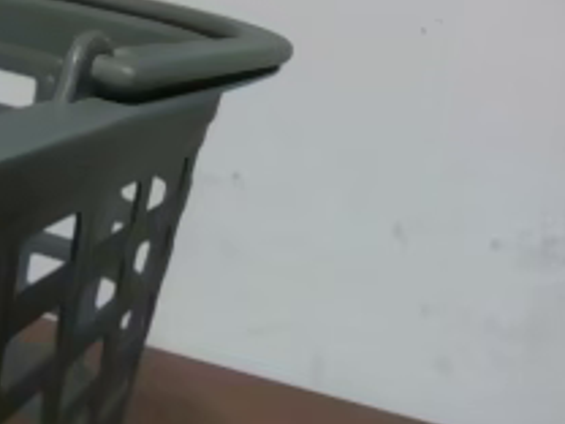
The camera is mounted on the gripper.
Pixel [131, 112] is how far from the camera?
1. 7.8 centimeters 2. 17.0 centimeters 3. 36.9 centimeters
2
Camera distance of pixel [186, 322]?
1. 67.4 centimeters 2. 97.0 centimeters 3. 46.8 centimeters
1
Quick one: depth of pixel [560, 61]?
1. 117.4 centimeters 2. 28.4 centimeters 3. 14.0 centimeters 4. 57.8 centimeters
4
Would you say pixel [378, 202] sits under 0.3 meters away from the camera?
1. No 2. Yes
1
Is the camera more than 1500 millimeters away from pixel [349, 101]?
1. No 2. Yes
1
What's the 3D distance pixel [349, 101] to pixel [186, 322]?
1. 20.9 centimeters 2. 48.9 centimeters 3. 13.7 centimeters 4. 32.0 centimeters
1
